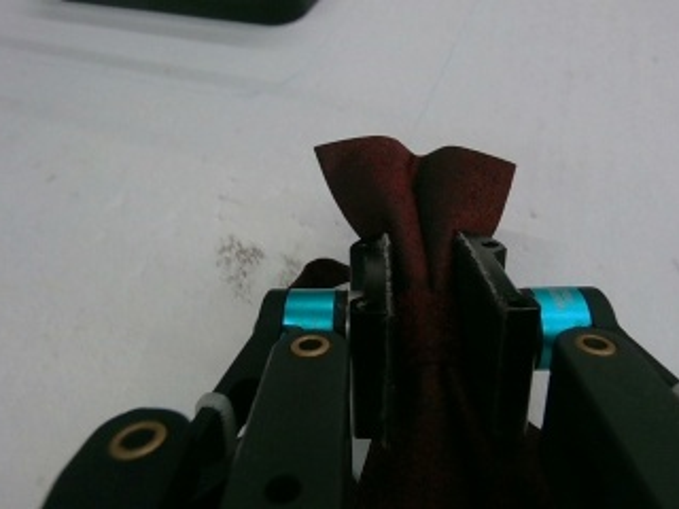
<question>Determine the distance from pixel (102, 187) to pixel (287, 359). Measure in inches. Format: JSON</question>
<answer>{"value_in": 7.0}</answer>
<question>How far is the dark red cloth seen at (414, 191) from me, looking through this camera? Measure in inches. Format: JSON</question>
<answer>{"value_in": 5.0}</answer>
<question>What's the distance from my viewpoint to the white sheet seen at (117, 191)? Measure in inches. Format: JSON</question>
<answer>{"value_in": 8.2}</answer>
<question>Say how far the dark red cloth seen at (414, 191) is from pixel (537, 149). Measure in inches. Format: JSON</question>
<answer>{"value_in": 3.7}</answer>
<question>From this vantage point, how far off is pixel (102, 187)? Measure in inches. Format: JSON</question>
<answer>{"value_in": 8.3}</answer>
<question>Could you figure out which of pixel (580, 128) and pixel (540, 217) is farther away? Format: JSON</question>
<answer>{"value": "pixel (580, 128)"}</answer>
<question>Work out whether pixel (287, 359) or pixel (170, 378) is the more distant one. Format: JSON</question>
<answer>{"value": "pixel (170, 378)"}</answer>
